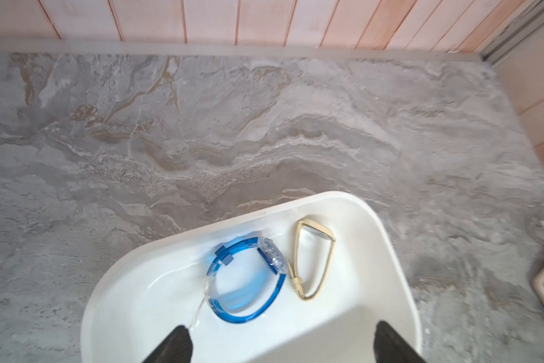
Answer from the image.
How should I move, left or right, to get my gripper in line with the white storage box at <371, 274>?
right
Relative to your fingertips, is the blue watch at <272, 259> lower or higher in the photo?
higher
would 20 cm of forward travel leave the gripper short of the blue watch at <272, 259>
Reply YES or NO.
NO
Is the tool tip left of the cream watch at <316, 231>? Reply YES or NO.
YES
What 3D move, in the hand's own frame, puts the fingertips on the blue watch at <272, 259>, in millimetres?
left by 8 / down by 52 / forward by 103
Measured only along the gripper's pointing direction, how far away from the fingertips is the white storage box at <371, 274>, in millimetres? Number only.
113
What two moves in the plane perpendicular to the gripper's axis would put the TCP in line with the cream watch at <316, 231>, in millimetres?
right by 34 / down by 46
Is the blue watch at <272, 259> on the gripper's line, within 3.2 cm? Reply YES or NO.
NO
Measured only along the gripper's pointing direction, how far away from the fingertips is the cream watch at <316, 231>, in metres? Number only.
0.135
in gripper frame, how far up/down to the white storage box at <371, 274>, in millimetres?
down by 79
